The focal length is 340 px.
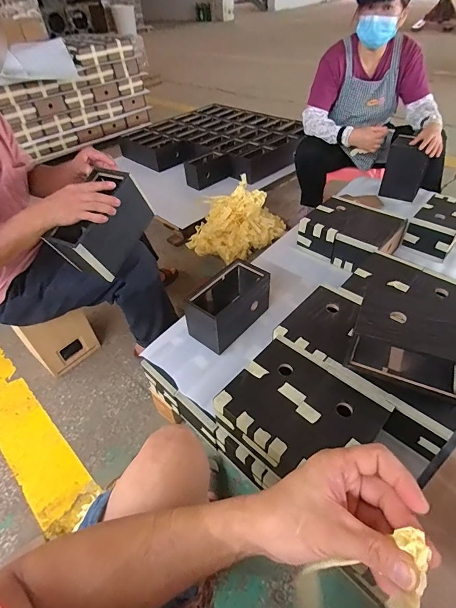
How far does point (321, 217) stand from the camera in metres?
1.125

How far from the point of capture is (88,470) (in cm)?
95.4

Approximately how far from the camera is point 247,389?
672 mm

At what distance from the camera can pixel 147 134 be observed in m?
2.326

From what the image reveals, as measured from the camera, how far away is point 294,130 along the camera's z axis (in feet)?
7.476

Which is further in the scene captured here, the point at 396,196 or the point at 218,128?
the point at 218,128

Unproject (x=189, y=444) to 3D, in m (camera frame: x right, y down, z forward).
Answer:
(-0.051, 0.185, 0.443)

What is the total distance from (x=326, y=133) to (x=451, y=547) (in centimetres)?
154.0

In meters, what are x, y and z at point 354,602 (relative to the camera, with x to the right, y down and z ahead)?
(0.277, 0.653, 0.738)

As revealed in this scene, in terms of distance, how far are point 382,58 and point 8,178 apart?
153.8cm

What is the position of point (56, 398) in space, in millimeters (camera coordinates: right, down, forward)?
(-582, 320, 1140)

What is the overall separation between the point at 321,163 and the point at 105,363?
130.3 cm

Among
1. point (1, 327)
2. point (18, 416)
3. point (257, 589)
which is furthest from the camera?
point (1, 327)

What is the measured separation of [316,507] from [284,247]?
1.017 metres

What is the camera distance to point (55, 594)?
11.40 inches

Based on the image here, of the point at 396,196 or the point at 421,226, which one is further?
the point at 396,196

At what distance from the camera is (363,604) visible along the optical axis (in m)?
0.735

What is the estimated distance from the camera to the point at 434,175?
151.5cm

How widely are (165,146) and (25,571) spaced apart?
227.7 cm

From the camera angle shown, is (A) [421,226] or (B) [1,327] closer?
(A) [421,226]

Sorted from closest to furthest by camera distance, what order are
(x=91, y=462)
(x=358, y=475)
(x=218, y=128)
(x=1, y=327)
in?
(x=358, y=475) < (x=91, y=462) < (x=1, y=327) < (x=218, y=128)

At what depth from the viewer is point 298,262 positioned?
1162 millimetres

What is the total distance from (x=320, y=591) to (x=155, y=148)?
232.4 centimetres
